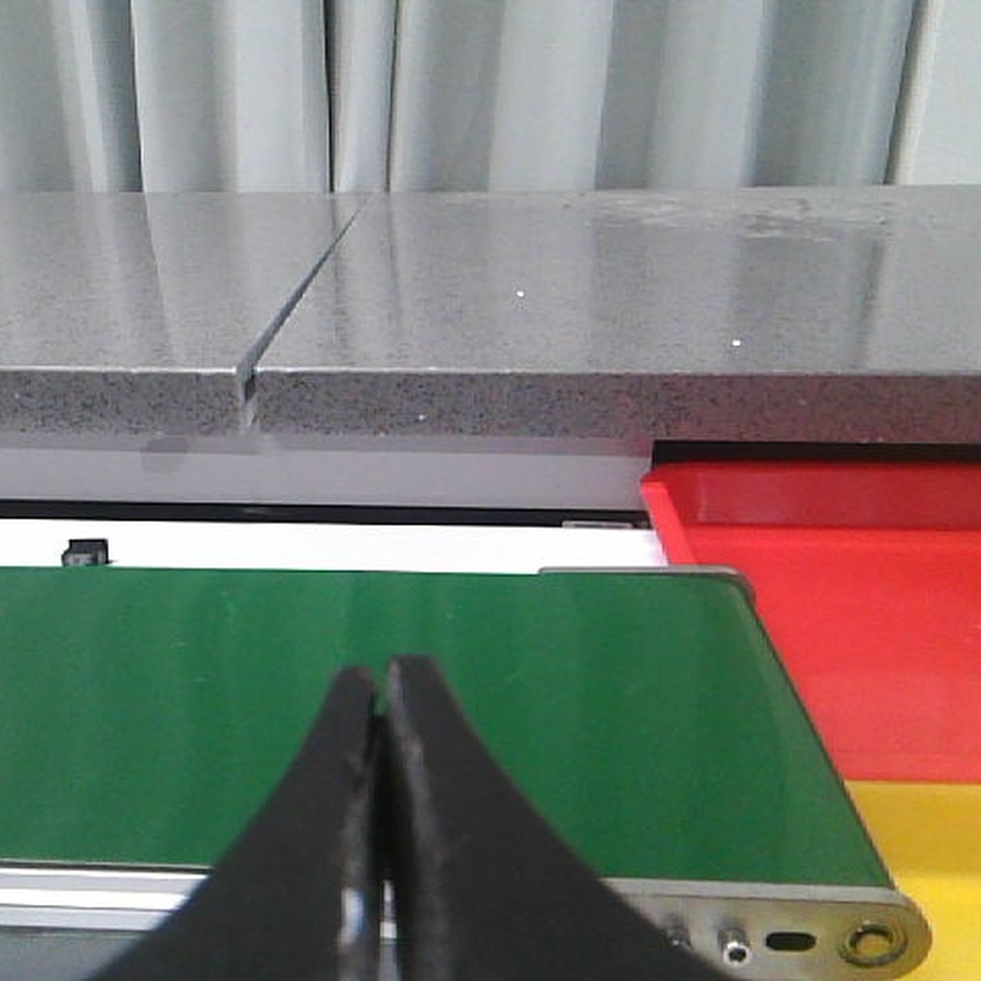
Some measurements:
How far past the fingertips, in the pointing direction, is the green conveyor belt? Answer: roughly 16.8 cm
How far past the fingertips, in the pointing direction, is the yellow tray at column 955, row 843? Answer: roughly 17.0 cm
What left-right shift would put the TCP in line with the green conveyor belt? Answer: left 8.6 cm
How far do the fingertips need to slide left or right to match up with the yellow tray? Answer: right 18.5 cm
